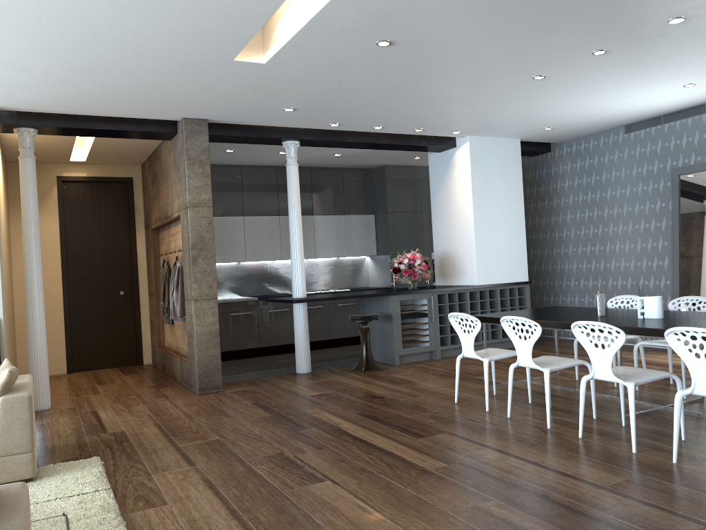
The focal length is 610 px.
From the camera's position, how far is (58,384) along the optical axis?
25.8 feet

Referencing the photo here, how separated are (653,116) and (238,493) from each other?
7027mm

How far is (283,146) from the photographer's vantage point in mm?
7725

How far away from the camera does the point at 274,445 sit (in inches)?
177

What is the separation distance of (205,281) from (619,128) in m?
5.89

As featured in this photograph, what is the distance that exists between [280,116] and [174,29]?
2598mm

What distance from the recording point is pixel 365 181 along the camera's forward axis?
1069 centimetres

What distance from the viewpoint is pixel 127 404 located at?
633cm

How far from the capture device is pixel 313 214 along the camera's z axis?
10.2 metres

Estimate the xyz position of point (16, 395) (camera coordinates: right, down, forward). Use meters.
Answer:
(-2.14, 0.83, 3.90)

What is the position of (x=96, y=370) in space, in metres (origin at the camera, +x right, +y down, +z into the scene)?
(-3.70, 1.53, 8.83)

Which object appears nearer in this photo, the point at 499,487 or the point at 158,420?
the point at 499,487

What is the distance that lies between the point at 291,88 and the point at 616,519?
4.46 meters

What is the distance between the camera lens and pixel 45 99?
5.69 m

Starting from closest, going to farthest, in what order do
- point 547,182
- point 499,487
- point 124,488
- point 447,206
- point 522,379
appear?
point 499,487
point 124,488
point 522,379
point 447,206
point 547,182

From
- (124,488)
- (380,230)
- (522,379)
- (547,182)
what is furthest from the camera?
(380,230)

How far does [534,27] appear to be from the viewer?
15.0 feet

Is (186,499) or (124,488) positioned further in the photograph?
(124,488)

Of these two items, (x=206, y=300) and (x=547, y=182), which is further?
(x=547, y=182)

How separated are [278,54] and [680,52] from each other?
11.5 ft

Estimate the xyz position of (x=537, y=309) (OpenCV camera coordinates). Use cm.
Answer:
(192, 46, 636)

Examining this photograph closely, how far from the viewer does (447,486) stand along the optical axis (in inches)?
137

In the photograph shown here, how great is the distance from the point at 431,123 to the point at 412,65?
2280mm
